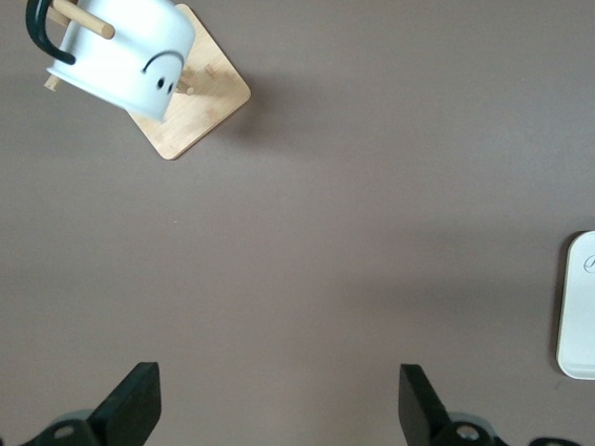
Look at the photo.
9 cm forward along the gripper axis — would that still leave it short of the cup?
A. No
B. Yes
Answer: B. Yes
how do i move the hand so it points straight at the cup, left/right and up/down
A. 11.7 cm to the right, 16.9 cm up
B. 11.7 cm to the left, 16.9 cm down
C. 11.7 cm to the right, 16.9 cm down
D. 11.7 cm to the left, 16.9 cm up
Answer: D. 11.7 cm to the left, 16.9 cm up
